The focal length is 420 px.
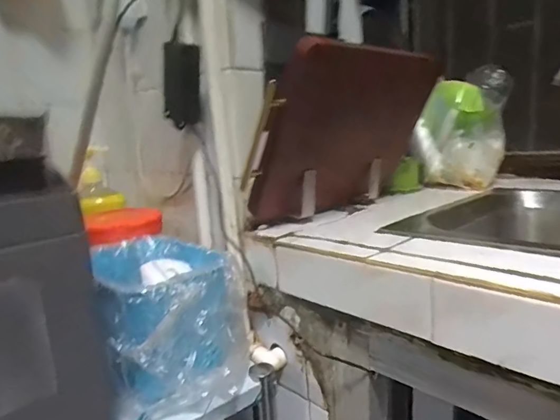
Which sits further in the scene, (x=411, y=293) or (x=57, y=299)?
(x=411, y=293)

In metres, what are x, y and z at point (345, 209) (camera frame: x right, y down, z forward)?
(0.107, -0.001, 0.684)

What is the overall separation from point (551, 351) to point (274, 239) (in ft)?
1.064

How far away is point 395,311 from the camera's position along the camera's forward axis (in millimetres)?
424

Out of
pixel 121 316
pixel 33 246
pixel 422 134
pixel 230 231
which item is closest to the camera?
pixel 33 246

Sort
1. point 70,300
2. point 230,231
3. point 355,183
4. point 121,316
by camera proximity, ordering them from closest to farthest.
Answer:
1. point 70,300
2. point 121,316
3. point 230,231
4. point 355,183

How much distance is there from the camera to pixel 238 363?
50.9 centimetres

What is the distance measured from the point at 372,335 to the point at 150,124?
1.715 ft

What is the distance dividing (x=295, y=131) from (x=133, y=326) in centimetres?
29.7

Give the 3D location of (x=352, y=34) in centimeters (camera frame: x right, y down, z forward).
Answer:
(12.5, -30.1, 71.6)

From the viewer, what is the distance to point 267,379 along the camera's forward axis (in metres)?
0.515

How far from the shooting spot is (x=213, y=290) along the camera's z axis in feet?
1.589

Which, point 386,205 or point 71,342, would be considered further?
point 386,205

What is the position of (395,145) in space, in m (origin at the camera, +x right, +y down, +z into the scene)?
(0.193, -0.108, 0.697)

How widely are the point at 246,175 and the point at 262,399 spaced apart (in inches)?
10.95

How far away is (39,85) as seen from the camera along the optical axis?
0.761m

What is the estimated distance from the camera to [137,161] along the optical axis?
76.8cm

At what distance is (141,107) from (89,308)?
18.02 inches

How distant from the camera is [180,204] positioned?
0.724 meters

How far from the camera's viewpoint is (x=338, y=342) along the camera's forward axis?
517 millimetres

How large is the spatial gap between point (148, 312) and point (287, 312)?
0.637 feet

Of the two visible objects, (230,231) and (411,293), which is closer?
(411,293)

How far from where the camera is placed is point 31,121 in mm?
778
